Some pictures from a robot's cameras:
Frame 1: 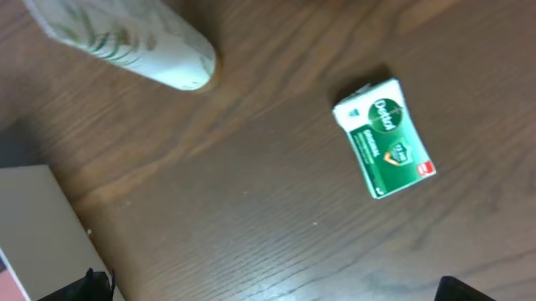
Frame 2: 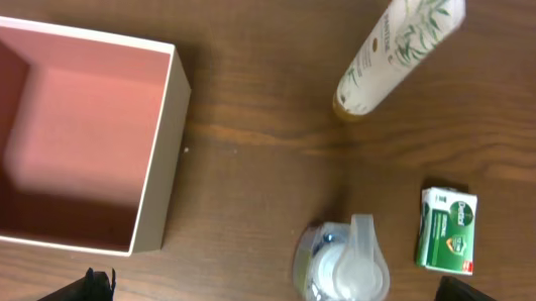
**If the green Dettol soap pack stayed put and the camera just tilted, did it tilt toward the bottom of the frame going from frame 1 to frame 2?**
no

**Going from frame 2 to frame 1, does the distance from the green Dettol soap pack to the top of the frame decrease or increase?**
decrease

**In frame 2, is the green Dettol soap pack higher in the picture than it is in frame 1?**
no

